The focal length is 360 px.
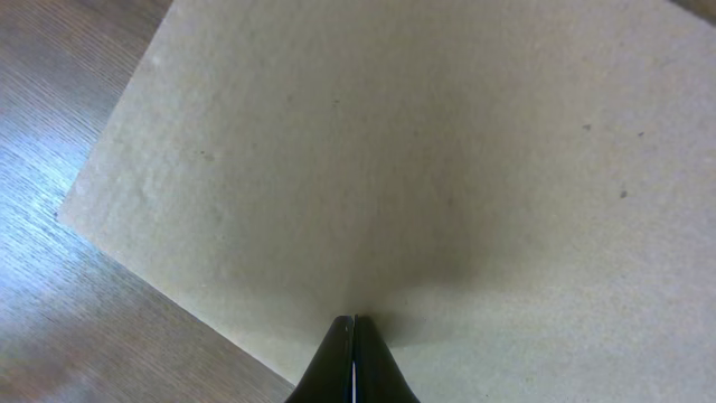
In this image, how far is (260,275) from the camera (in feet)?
0.325

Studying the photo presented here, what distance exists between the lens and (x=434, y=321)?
97mm

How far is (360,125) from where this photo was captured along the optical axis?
0.096 m

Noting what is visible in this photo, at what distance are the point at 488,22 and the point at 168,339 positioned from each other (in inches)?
9.56

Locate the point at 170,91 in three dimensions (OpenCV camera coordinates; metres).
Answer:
(-0.051, -0.030, 0.099)

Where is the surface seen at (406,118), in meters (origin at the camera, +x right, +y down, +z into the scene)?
(0.014, -0.022, 0.096)

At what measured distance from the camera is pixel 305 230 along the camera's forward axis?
0.098m

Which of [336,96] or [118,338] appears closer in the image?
[336,96]

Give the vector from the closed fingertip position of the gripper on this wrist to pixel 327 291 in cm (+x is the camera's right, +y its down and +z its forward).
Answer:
(-0.7, -1.0, 0.3)

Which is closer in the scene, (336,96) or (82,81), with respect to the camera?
(336,96)

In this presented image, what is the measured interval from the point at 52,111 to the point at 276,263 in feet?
0.724

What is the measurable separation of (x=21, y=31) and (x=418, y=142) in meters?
0.269

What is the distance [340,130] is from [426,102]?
0.078 ft

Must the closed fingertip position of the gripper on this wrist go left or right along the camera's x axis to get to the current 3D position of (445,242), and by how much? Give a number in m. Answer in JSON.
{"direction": "right", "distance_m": 0.024}

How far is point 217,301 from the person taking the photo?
0.329ft

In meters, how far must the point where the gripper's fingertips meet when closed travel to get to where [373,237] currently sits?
0.025

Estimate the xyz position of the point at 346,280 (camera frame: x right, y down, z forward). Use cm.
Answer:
(-0.2, 2.2, 9.8)

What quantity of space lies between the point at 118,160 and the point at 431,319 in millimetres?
97

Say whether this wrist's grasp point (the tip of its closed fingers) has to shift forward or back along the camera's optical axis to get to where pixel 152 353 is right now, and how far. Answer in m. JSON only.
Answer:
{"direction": "forward", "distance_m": 0.135}

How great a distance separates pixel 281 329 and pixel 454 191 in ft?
0.198

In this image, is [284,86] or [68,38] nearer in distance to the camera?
[284,86]

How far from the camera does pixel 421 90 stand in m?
0.095

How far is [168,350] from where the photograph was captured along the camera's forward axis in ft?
0.747

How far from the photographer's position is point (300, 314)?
0.326 feet

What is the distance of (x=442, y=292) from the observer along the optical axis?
96 mm
